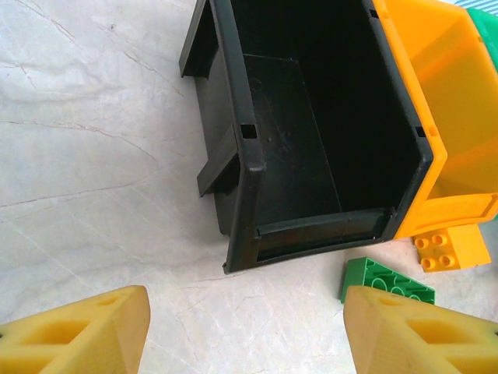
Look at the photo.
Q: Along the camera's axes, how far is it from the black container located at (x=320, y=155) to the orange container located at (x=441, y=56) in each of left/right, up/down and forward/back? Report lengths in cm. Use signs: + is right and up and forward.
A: 12, 9, 3
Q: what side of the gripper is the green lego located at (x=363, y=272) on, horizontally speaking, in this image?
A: right
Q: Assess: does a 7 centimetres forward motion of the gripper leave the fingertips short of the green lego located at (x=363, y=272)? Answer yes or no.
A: yes
